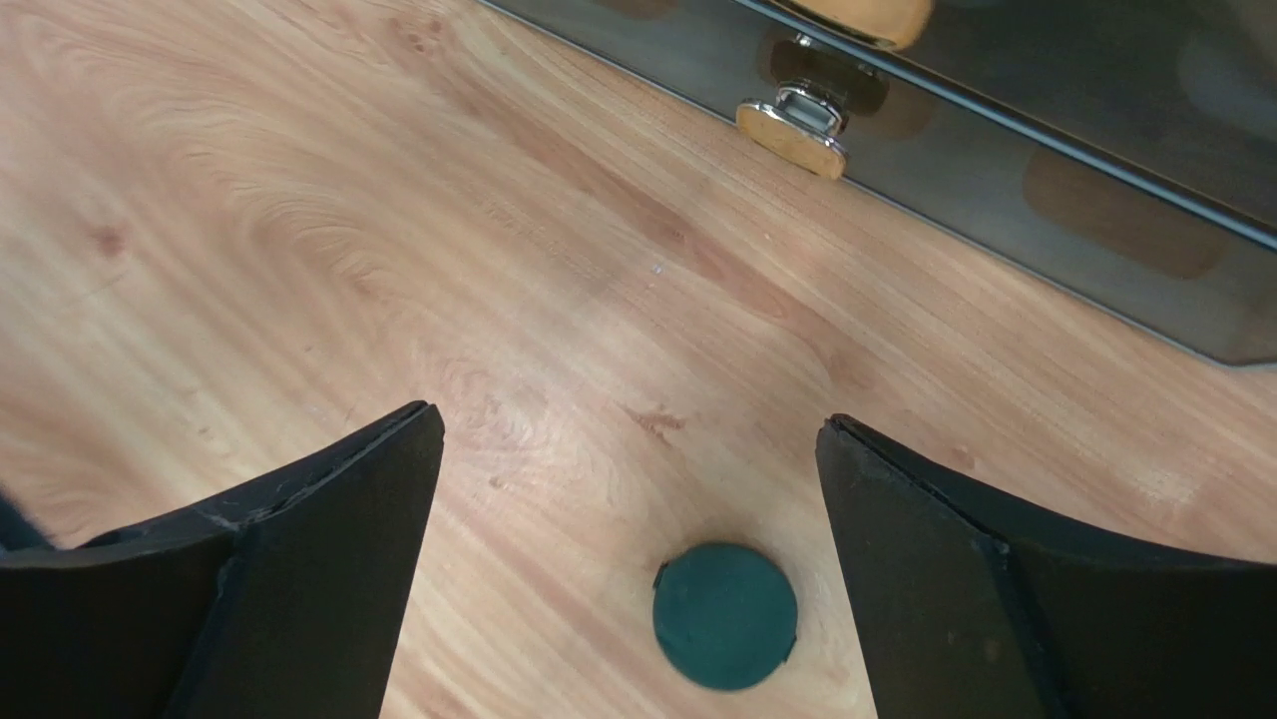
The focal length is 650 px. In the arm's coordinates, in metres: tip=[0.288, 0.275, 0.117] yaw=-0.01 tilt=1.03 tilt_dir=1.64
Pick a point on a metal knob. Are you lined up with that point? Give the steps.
Metal knob: at (789, 128)
Going straight down, the gripper lands at: (664, 438)
Gap right in the image ~ 0.045 m
Gap up in the image ~ 0.092 m
Image right, in the arm's axes = (cos(yaw), sin(yaw)) = (cos(-0.01), sin(-0.01)) = (1.000, -0.010)
Image up, in the arm's axes = (-sin(yaw), cos(yaw)) = (0.010, 1.000)
Move = gap right * image right + gap up * image up = 0.045 * (1.000, -0.010) + 0.092 * (0.010, 1.000) = (0.046, 0.092) m
Target = tip + move = (0.288, 0.275) + (0.046, 0.092) = (0.334, 0.367) m
Length of the move = sqrt(0.046**2 + 0.092**2) = 0.103 m
Lined up (within 0.02 m)? 0.103 >= 0.02, so no
